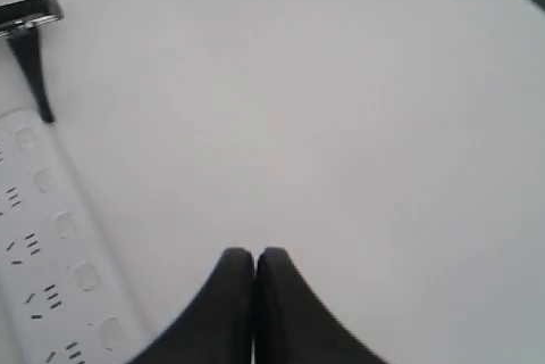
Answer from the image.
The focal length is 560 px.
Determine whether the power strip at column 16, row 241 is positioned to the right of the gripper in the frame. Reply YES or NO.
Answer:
NO
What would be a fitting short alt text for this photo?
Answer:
Gripper above a white surface with a power strip
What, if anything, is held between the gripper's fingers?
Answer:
Nothing
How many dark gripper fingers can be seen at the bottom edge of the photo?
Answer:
Two
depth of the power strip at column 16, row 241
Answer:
From the lens, the power strip at column 16, row 241 is about 39.2 cm away.
